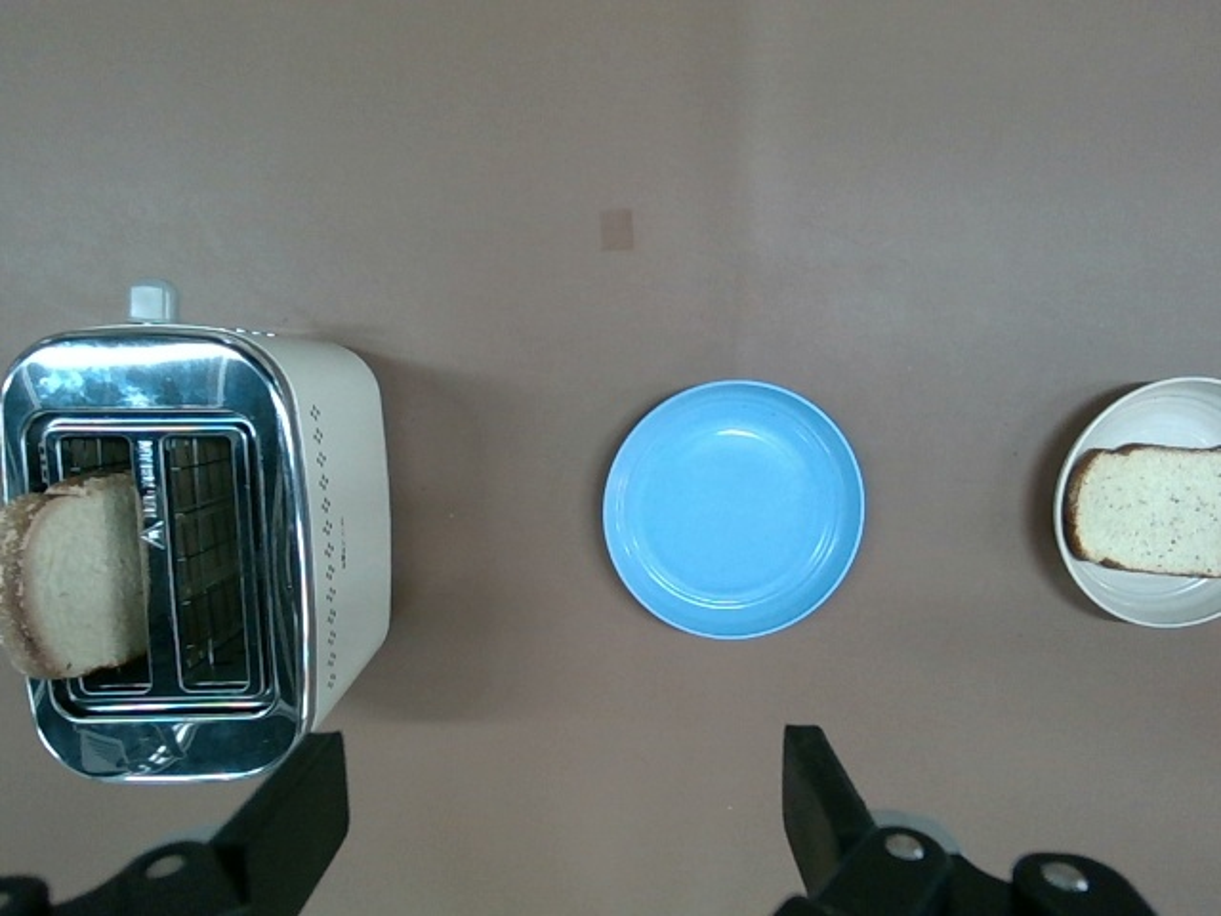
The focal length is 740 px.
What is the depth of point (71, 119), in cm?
52.5
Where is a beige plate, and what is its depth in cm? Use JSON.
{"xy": [1128, 596], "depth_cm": 58.6}
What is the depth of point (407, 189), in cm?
54.0
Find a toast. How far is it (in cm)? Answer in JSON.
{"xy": [79, 579], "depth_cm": 36.8}
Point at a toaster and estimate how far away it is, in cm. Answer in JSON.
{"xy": [332, 516], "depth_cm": 42.9}
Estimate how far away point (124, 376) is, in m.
0.373
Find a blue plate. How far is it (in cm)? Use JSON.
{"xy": [733, 508], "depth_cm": 57.3}
